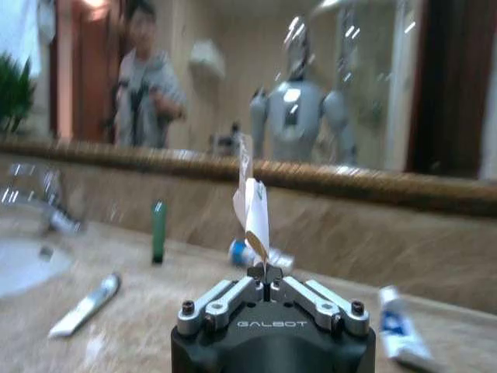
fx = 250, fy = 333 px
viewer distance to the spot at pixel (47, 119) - 1612 millimeters
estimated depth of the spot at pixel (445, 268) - 464 millimeters
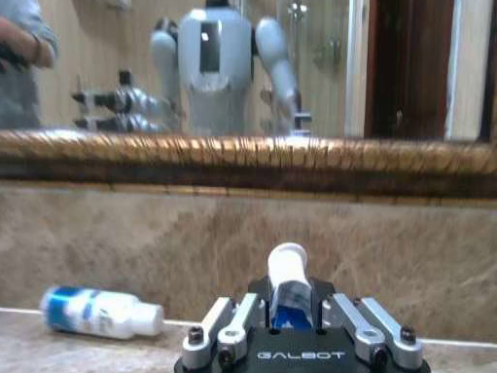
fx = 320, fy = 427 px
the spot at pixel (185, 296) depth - 402 millimeters
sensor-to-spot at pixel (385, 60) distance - 1331 millimeters
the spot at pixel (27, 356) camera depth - 358 millimeters
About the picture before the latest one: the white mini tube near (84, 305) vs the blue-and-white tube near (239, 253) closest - The white mini tube
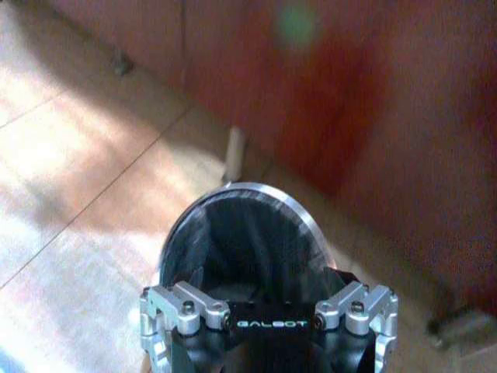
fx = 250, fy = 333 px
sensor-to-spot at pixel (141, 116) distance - 698 millimeters
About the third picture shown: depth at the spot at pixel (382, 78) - 334 millimeters
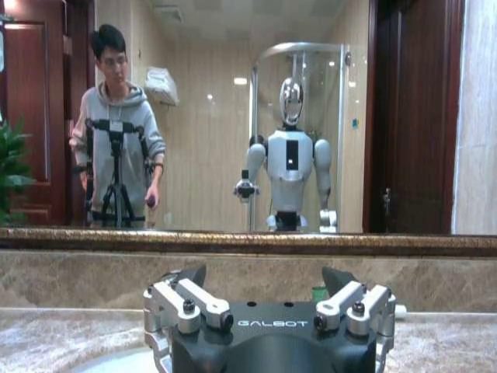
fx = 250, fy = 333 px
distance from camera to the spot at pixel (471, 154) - 609 millimeters
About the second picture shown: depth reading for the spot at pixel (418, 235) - 349 millimeters
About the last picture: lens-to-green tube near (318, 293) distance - 342 millimeters
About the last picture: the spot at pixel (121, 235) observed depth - 394 millimeters
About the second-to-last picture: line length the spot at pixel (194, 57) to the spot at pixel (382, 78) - 318 millimeters
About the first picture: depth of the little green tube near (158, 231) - 523 millimeters
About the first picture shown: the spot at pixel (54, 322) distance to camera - 335 millimeters
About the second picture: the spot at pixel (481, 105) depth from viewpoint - 331 millimeters
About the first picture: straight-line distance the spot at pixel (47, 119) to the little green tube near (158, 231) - 1605 millimeters
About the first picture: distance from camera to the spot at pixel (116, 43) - 2206 millimeters
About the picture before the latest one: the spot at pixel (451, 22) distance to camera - 274 millimeters
